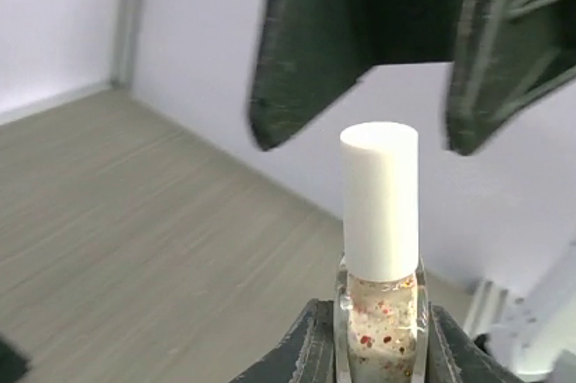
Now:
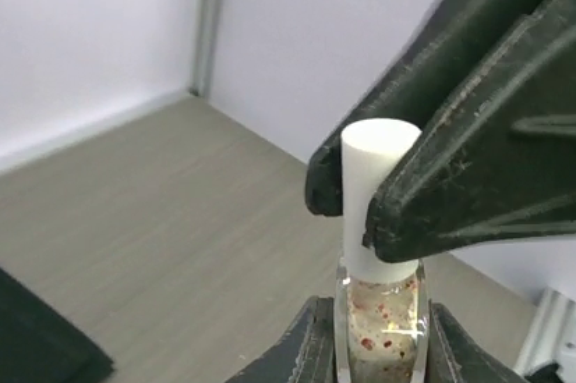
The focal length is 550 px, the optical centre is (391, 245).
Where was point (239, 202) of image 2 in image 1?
[167, 195]
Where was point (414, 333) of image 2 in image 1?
moved
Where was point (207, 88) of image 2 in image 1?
[129, 81]
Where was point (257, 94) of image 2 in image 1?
[184, 87]
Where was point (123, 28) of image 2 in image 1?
[36, 12]
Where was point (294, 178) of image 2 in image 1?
[224, 172]
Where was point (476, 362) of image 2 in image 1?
on the gripper
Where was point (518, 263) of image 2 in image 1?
[452, 254]
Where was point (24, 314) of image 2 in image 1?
out of view
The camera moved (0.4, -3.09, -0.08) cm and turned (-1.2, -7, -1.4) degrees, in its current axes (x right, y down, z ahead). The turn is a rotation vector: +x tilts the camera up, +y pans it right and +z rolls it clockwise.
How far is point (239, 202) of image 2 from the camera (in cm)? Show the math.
Match in image 1: (167, 195)
Lens distortion: small
Without the rotation = (167, 195) rotated by (1.2, 7, 1.4) degrees = (243, 181)
Shift in y = 181 - 202 = -21 px
Pixels from centre = 181 - 245 = -64 px
Depth = (focal length × move down - pixels from centre × move ahead) / shift = (550 × (-3.09) - (-64) × (-0.08)) / (-21) = (-1699.5 - 5.12) / (-21) = -1704.62 / (-21) = 81.2 cm
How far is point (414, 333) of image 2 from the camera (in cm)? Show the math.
Match in image 1: it moved, so can't triangulate
Depth by eye ≈ 11.5 cm
